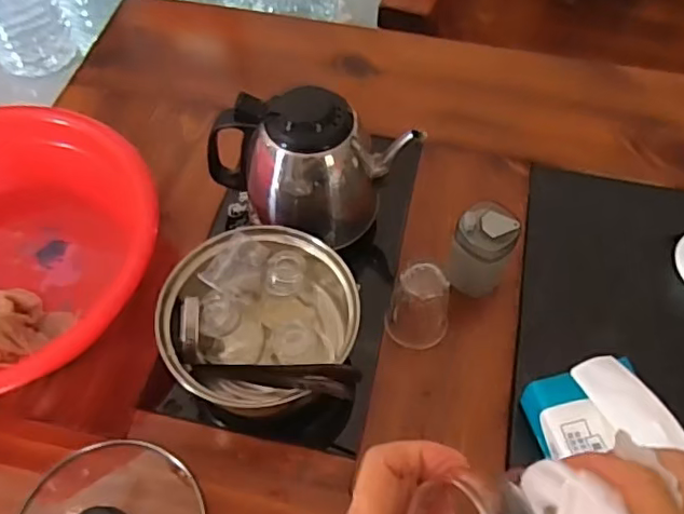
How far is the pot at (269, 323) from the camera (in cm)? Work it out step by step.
Endpoints: (154, 320), (360, 320)
Actual size ≈ 17.9 cm
Apparent size = 360 - 154 = 206 px
Focal length ≈ 630 px
Depth = focal length · actual size / apparent size = 630 · 17.9 / 206 = 54.7 cm
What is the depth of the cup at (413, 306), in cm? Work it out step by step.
Endpoints: (417, 262), (417, 350)
Actual size ≈ 7.9 cm
Apparent size = 350 - 262 = 88 px
Depth = focal length · actual size / apparent size = 630 · 7.9 / 88 = 56.6 cm
